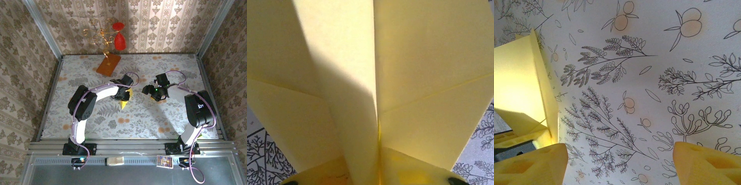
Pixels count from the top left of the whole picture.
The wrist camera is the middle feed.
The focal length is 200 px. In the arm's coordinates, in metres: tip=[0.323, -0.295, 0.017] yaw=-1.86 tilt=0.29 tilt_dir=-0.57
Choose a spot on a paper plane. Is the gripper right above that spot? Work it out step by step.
Paper plane: pixel (428, 56)
Where the gripper would land: (372, 157)
Error right in the picture ≈ 0.024 m
Error up in the picture ≈ 0.048 m
Picture right, in the arm's axes = (cos(yaw), sin(yaw)) = (cos(-1.86), sin(-1.86)) = (-0.285, -0.958)
Picture up, in the arm's axes = (-sin(yaw), cos(yaw)) = (0.958, -0.285)
Move = error right × picture right + error up × picture up = 0.024 × (-0.285, -0.958) + 0.048 × (0.958, -0.285) = (0.039, -0.037) m
New position = tip + move = (0.323, -0.295) + (0.039, -0.037) = (0.362, -0.332) m
Length of the move = √(0.039² + (-0.037)²) = 0.054 m
Lined up (within 0.02 m)? 0.054 ≥ 0.02, so no
